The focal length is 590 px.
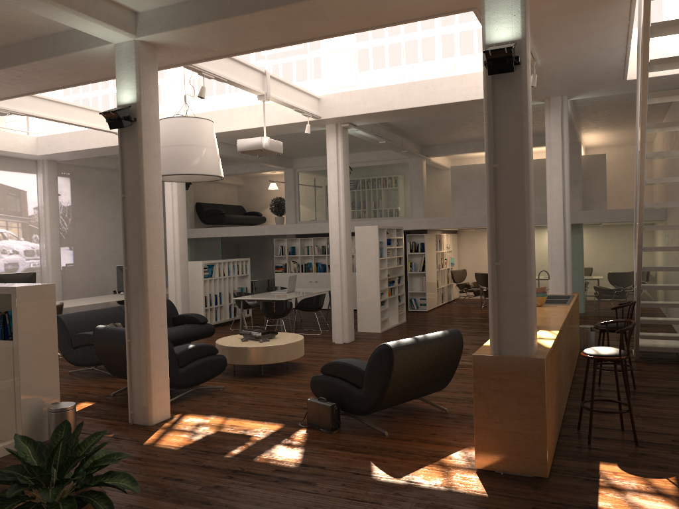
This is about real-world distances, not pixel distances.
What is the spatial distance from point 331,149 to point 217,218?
35.9 ft

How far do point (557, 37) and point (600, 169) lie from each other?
34.8 ft

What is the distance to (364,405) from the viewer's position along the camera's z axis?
7064 mm

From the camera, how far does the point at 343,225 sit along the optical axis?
43.9 feet

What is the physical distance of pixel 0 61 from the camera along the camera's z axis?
8.60m

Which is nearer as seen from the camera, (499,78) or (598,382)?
(499,78)

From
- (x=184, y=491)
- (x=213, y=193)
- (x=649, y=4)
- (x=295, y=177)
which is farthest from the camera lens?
(x=213, y=193)

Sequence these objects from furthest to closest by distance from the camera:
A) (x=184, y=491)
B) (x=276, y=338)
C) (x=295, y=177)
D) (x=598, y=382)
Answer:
1. (x=295, y=177)
2. (x=276, y=338)
3. (x=598, y=382)
4. (x=184, y=491)

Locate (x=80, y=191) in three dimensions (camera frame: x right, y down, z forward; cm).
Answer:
(-829, -200, 1882)

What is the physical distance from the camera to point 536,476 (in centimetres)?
567

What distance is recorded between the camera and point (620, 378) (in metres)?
9.44

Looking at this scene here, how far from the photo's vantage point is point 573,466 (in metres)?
5.89

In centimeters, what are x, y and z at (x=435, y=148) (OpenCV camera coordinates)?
(308, -342, 1889)

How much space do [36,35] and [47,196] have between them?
1022 cm

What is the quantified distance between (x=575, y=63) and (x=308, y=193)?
12.8 m

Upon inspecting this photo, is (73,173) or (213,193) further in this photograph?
(213,193)

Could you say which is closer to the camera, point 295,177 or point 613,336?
point 613,336

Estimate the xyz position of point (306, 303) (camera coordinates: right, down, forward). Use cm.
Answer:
(-83, 125, 1485)

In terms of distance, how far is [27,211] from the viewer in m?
17.1

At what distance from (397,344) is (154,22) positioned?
501 centimetres

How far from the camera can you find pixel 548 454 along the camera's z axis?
5.59 meters

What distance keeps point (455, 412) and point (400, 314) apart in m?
8.87

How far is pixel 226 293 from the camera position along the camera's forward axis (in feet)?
56.4
